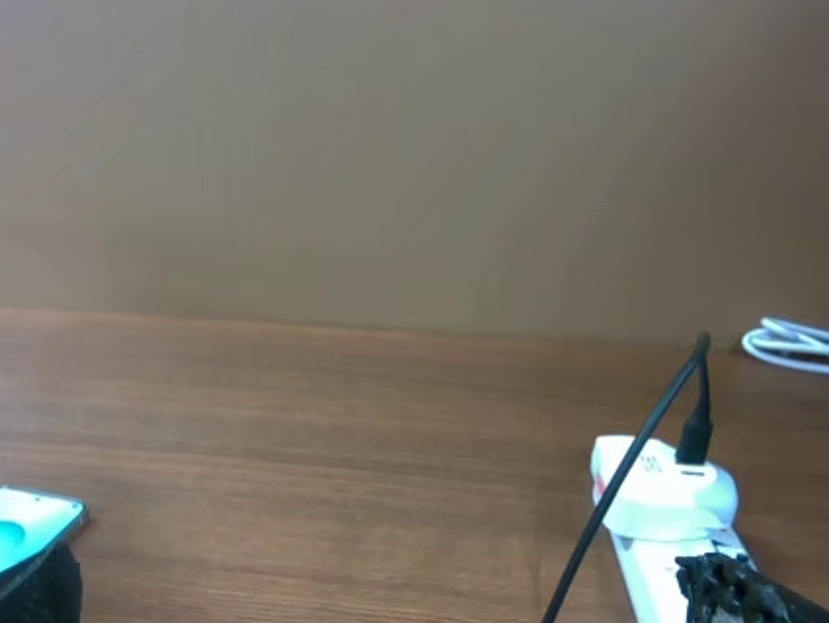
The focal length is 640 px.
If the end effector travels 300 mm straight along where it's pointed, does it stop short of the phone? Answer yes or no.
no
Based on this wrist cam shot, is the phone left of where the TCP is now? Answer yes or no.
yes
